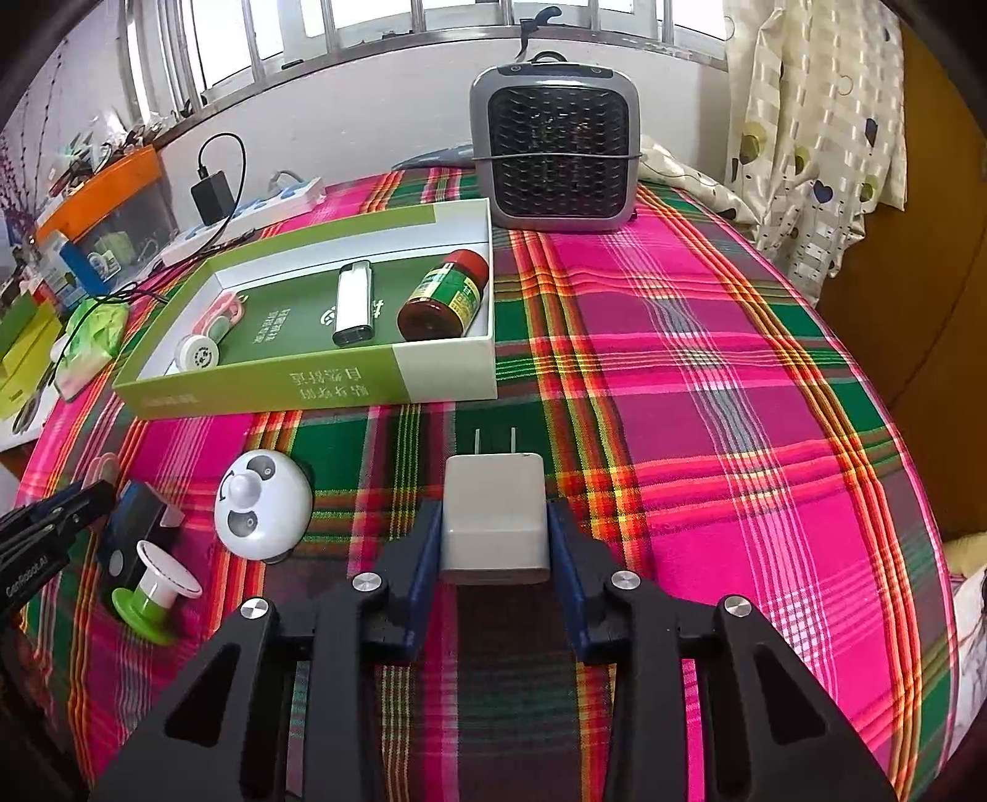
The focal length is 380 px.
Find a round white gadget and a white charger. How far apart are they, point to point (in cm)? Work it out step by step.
Round white gadget: pixel (262, 513), depth ~ 11.5 cm
White charger: pixel (495, 513), depth ~ 11.0 cm
Gap across the image ~ 8.3 cm
Depth gap = 11.5 - 11.0 = 0.5 cm
Distance = sqrt(gap across the image**2 + depth gap**2) = sqrt(8.3**2 + 0.5**2) = 8.3 cm
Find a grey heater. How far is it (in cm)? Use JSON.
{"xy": [556, 132], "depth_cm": 19.3}
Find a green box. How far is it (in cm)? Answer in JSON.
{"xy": [395, 371], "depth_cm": 14.6}
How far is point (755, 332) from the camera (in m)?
0.18
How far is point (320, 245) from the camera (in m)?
0.24
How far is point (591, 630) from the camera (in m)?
0.07
